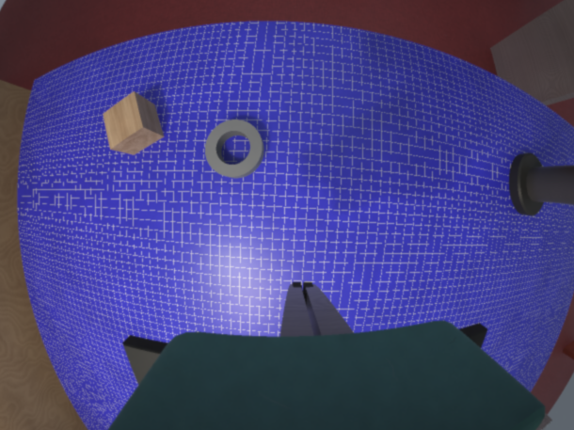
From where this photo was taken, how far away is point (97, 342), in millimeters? 249 mm.
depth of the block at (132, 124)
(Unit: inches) 7.2 in.
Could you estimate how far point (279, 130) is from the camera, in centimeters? 22.6 cm.
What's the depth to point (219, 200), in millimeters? 232 mm.
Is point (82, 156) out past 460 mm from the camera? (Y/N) N.
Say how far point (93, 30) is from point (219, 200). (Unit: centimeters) 159.1 cm.
